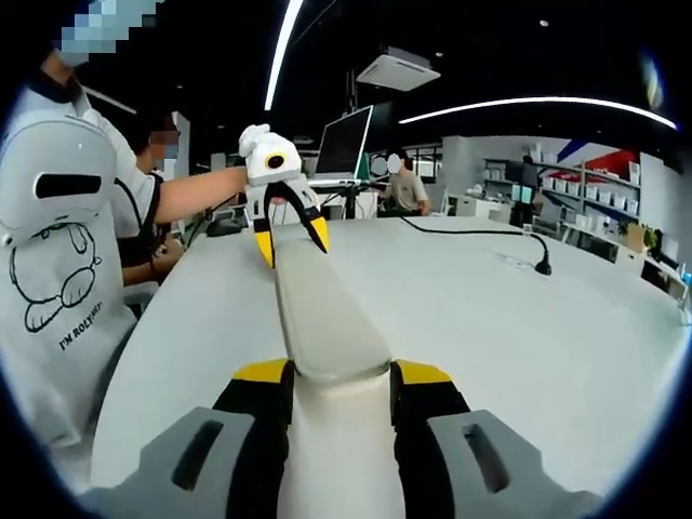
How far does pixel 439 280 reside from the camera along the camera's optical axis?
0.289 metres

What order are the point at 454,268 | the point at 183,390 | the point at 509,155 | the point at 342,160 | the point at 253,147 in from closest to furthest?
1. the point at 183,390
2. the point at 253,147
3. the point at 454,268
4. the point at 342,160
5. the point at 509,155

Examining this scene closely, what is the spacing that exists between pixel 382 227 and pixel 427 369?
53.4 cm

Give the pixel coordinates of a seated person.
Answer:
(407,189)

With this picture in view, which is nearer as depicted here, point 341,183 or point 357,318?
point 357,318

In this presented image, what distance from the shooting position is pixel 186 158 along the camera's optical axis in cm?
378.4

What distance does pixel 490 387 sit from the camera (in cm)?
11.5

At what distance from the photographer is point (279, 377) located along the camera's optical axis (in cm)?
8.4

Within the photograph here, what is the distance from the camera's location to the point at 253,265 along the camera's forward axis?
327 millimetres

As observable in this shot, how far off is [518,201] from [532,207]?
930 mm

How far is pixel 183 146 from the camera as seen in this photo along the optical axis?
350.5 cm

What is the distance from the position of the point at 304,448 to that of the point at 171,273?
1.083ft

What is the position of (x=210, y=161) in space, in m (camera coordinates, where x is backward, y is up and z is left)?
(-4.572, 2.394, 3.266)

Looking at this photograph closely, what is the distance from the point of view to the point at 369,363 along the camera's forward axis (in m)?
0.112

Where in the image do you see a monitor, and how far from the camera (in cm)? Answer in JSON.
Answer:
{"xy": [344, 142], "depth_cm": 68.3}

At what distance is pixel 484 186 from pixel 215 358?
545.7cm

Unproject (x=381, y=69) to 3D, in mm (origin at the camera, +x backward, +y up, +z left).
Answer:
(-2199, 2476, -498)

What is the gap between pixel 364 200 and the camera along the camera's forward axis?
198.9 cm

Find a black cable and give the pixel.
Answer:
(486,231)

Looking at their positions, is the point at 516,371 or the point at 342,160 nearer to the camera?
the point at 516,371
